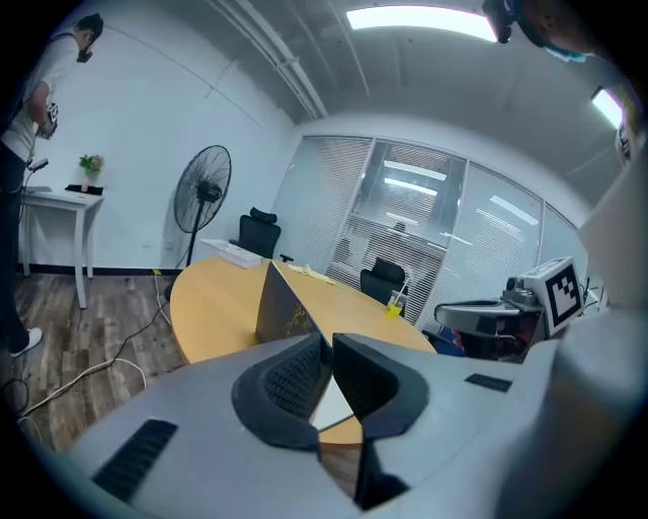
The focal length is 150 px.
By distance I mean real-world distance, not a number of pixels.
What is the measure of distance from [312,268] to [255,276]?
3.891ft

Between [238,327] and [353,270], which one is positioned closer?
[238,327]

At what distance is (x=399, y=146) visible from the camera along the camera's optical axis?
1.427 meters

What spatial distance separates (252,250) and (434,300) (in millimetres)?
1961

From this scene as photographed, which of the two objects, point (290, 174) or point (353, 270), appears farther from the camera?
point (290, 174)

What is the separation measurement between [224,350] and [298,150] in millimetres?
2488

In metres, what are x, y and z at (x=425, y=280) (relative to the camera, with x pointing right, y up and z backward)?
(0.969, -0.212, -1.301)

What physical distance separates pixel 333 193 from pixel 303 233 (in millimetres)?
602

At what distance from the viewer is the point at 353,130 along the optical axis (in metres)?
1.634

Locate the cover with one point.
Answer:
[278,304]

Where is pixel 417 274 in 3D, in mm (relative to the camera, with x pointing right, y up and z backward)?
(896, -155, -1336)

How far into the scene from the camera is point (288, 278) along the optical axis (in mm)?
708

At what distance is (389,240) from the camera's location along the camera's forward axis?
1461 millimetres

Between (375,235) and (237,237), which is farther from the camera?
(237,237)

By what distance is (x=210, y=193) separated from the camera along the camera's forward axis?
1064 mm

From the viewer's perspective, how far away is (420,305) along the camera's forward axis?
1300 millimetres

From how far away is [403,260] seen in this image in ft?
4.588

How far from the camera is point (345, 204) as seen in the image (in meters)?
1.638
